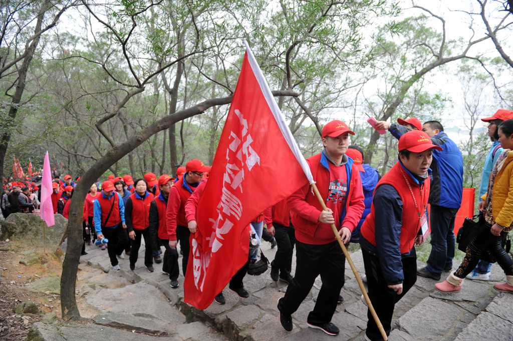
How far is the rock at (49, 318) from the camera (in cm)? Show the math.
Endpoints: (41, 320), (56, 317)
Actual size: about 19.7 cm
Size in the image = sqrt((56 - 41)^2 + (320 - 317)^2) = 15 px
Focal length: about 330 px
Depth = focal length * actual size / size in the image = 330 * 19.7 / 15 = 433.4 cm
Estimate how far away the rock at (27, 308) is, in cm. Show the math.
Endpoints: (14, 308), (39, 309)
Actual size: about 33.4 cm
Size in the image = sqrt((39 - 14)^2 + (309 - 308)^2) = 25 px
Depth = focal length * actual size / size in the image = 330 * 33.4 / 25 = 440.9 cm
